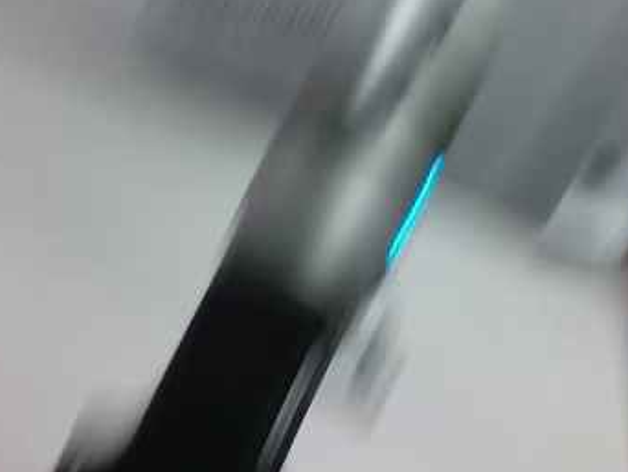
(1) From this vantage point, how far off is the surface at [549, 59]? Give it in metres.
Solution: 0.849 metres
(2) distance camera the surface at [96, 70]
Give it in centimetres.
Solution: 70.3 centimetres
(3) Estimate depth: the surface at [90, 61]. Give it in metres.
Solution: 0.709 metres
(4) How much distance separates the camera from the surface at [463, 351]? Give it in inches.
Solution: 24.9 inches
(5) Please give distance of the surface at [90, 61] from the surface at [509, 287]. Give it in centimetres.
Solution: 29.9 centimetres
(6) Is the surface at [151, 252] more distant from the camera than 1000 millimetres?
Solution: No
